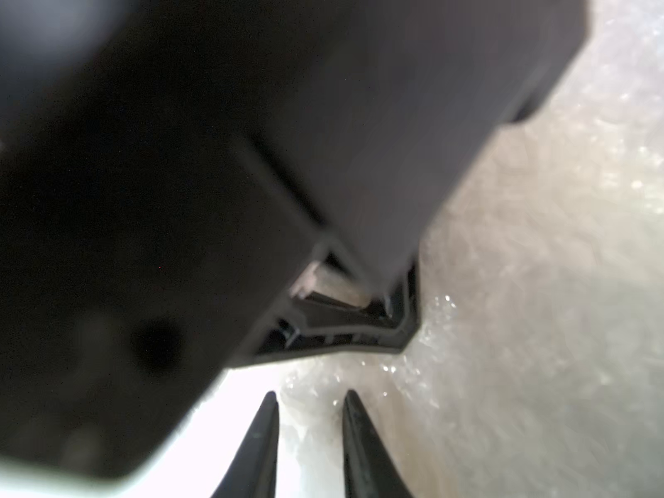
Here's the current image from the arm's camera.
Operator: What distance separates the spot at pixel x=262, y=451 from the camera? I need it in mm. Return JSON.
Robot: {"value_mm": 68}
Operator: Measure how far the spot at pixel x=287, y=450 and the spot at pixel x=441, y=307 are from each other. I need it in mm. Return JSON.
Robot: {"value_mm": 82}
Operator: Find the distance between the spot at pixel x=546, y=463 and the spot at pixel x=594, y=299. I need it in mm. Return JSON.
Robot: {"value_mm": 58}
Operator: How far back from the lens is the spot at pixel x=628, y=225? I need it in mm. Return JSON.
Robot: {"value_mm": 112}
Operator: distance from camera to the spot at pixel x=287, y=450? I need it in mm. Return JSON.
Robot: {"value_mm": 110}
Operator: please estimate depth for the spot at pixel x=594, y=299
I need it in mm. Return JSON.
Robot: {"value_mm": 112}
Operator: How much distance separates the camera from the spot at pixel x=441, y=307? I need it in mm. Return JSON.
Robot: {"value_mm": 119}
